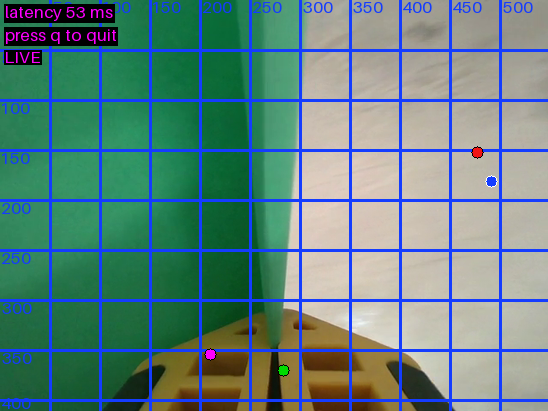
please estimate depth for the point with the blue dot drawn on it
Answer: The camera is separated from the point with the blue dot drawn on it by 11.6 inches.
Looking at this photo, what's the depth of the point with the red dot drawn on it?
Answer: The distance from the camera to the point with the red dot drawn on it comes out to 11.7 inches.
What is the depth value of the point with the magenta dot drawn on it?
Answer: From the viewpoint of this photo, the point with the magenta dot drawn on it is 2.8 inches away.
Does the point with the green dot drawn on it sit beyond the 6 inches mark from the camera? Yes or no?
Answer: No
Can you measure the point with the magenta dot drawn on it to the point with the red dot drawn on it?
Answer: The direct distance between the point with the magenta dot drawn on it and the point with the red dot drawn on it works out to 12.2 inches.
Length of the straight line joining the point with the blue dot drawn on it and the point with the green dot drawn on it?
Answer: Measured point to point, the point with the blue dot drawn on it and the point with the green dot drawn on it are 12.1 inches apart.
